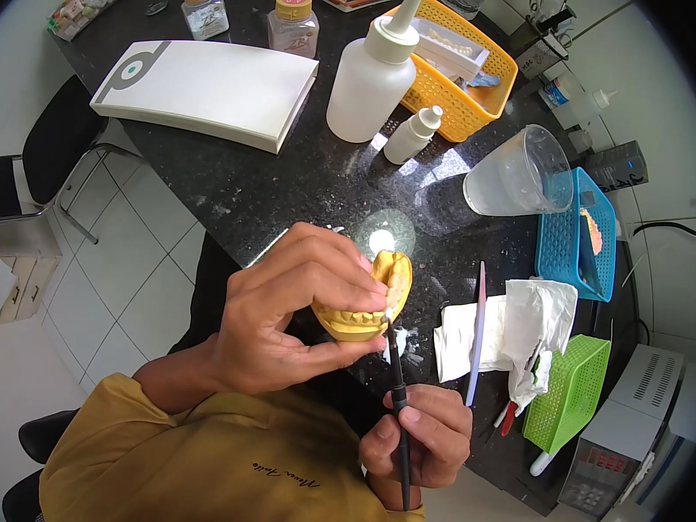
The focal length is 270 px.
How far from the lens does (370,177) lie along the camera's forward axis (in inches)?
8.45

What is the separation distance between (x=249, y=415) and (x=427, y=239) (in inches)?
12.68

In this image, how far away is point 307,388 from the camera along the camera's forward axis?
1.287 feet

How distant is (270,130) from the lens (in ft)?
0.56

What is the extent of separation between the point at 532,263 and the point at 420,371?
17.8cm

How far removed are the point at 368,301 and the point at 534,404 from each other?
0.990 ft

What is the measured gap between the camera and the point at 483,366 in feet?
0.76

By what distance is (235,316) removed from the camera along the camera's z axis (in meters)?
0.12

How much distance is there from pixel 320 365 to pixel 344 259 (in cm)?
6.5

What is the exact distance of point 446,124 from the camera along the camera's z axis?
21.2 centimetres

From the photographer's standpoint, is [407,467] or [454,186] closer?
[407,467]

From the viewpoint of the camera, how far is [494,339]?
0.24 meters

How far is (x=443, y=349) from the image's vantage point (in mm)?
218

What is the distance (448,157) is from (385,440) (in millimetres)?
240

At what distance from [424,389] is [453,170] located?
0.19 m

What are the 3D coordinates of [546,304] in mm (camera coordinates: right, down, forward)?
(182, 37, 192)

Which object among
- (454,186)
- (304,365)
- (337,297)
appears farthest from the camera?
(454,186)

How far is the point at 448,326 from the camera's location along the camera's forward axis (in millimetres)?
221

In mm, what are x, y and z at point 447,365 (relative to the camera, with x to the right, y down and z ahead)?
(92, 92, 217)

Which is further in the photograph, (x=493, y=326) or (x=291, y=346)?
(x=493, y=326)

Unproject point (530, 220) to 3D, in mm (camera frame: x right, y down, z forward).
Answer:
(211, -48, 253)

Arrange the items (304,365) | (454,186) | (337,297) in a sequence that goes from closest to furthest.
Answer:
(337,297), (304,365), (454,186)

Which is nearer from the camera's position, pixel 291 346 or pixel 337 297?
pixel 337 297
